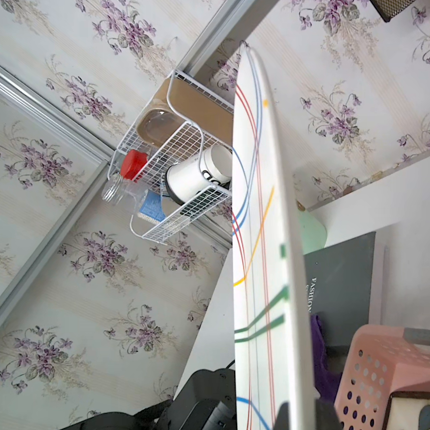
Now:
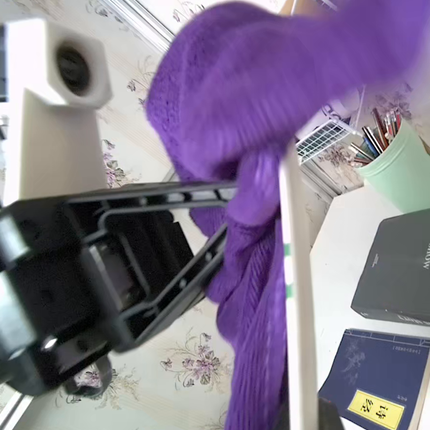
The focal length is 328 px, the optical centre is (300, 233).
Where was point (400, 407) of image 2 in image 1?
out of view
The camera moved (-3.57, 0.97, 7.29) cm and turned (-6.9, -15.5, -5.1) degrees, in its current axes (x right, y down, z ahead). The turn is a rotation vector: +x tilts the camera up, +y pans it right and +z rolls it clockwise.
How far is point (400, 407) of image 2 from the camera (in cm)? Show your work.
Same point in image 1: out of view, so can't triangulate
Depth: about 42.6 cm
